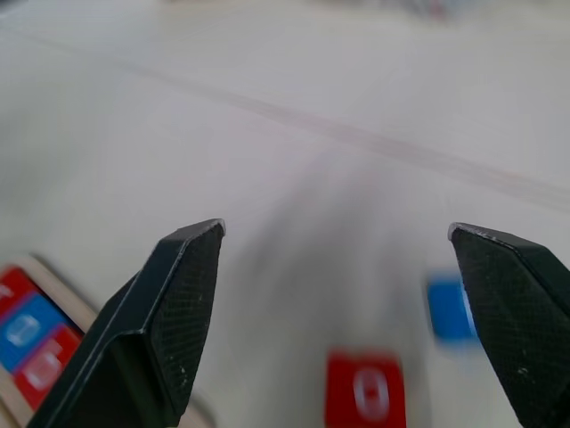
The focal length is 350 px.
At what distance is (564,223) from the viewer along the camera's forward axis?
0.543ft

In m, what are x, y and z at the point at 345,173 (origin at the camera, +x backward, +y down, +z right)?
(-0.209, -0.024, 0.038)

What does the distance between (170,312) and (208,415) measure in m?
0.096

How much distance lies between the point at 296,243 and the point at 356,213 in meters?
0.037

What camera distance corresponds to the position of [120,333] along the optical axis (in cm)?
5.7

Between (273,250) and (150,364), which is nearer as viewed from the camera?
(150,364)

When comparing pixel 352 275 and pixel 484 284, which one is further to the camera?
pixel 352 275

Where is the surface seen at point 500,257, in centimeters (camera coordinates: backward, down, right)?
(-7.8, 1.0, 4.9)

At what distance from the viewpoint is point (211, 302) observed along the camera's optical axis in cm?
9.0

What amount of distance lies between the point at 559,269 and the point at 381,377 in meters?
0.081

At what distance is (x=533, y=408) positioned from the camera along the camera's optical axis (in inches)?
2.60

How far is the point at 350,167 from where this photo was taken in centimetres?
21.1

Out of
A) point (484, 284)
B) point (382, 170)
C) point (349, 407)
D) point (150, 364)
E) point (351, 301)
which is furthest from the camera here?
point (382, 170)

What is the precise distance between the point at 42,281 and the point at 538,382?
21.8 cm

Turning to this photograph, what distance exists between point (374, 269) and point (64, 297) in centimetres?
16.0

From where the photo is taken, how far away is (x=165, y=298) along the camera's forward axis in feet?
0.208

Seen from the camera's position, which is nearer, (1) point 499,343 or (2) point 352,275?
(1) point 499,343

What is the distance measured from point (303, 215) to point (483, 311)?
0.391ft

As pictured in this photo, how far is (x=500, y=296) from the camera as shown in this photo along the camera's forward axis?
0.250 feet

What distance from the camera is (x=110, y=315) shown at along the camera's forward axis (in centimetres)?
6.0

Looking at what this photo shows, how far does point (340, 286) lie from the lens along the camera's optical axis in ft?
0.548

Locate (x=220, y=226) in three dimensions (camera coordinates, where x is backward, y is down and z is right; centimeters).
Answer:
(-9.9, 0.3, -1.7)

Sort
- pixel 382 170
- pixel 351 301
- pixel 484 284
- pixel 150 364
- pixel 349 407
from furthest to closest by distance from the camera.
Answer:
pixel 382 170
pixel 351 301
pixel 349 407
pixel 484 284
pixel 150 364
